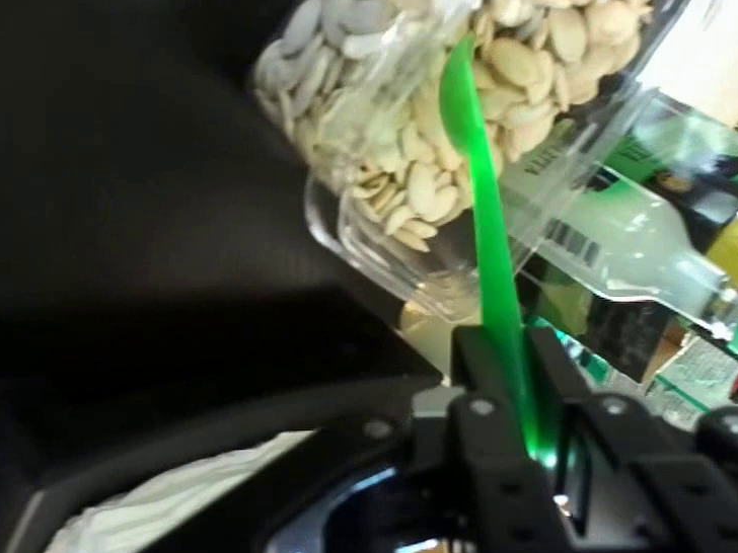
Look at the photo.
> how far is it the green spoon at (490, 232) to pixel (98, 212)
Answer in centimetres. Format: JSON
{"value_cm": 12.8}
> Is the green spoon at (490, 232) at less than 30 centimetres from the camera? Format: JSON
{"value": true}
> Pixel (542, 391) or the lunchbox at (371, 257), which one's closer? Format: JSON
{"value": "pixel (542, 391)"}
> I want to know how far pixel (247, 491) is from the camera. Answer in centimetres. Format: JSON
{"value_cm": 10.3}
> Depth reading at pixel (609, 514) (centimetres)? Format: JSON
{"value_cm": 11.1}
